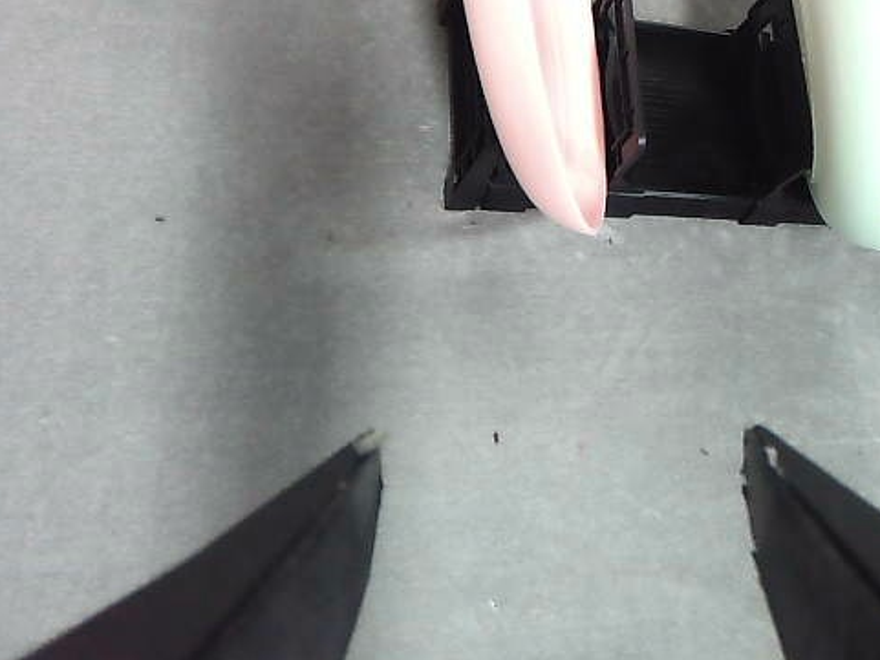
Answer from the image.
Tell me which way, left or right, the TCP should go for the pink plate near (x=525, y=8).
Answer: Left, as far as I can tell.
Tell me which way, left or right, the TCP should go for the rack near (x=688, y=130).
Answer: Right, as far as I can tell.
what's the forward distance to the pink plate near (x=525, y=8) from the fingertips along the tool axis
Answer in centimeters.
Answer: 18.6 cm ahead.
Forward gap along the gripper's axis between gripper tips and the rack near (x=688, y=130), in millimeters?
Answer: It's 358 mm.
